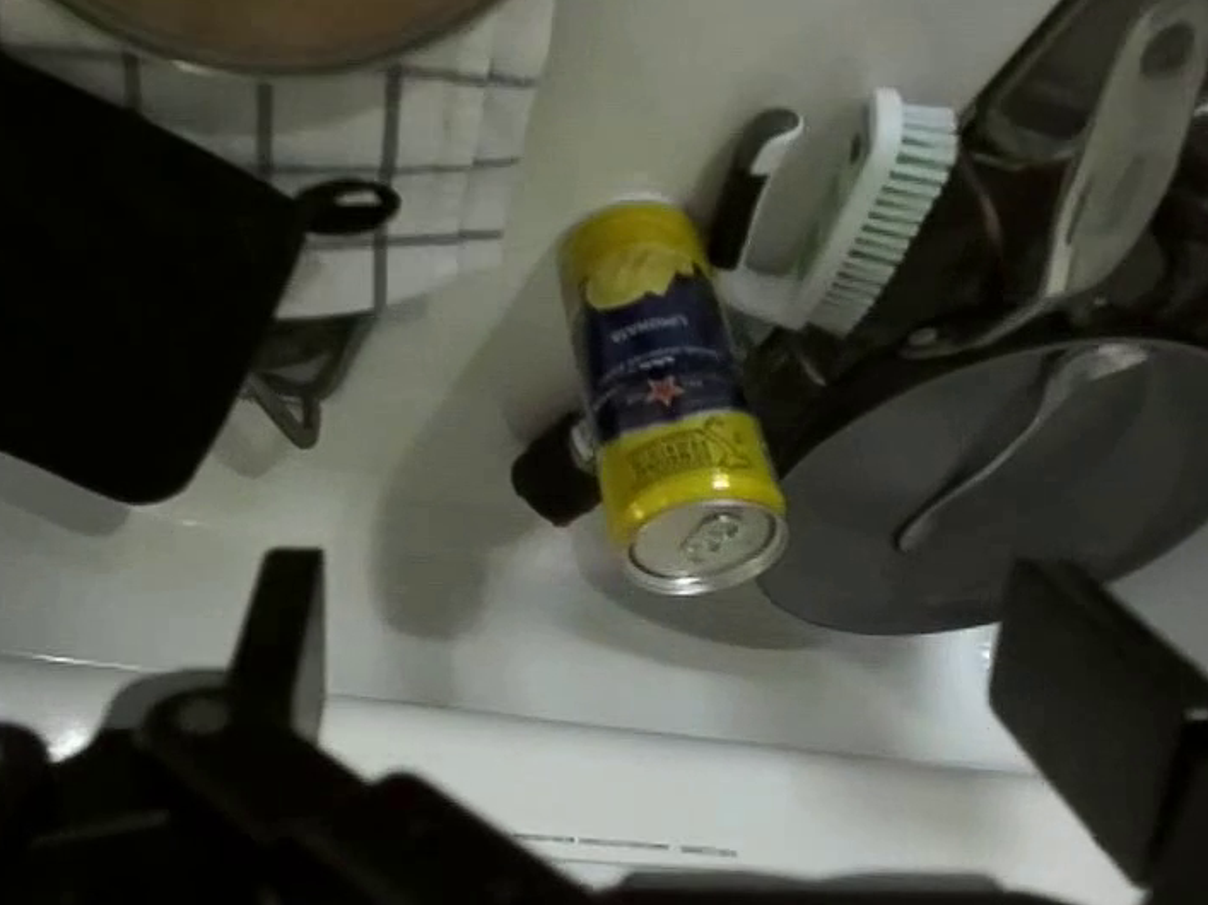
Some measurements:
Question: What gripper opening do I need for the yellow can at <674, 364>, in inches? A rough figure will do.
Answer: Approx. 2in

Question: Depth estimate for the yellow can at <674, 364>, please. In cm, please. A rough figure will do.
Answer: Approx. 42cm

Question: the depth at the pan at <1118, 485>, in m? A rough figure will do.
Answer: Approx. 0.55m

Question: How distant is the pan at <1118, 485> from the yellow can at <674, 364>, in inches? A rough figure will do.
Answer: Approx. 10in

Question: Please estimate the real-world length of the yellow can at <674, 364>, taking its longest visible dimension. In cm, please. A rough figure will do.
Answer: Approx. 15cm

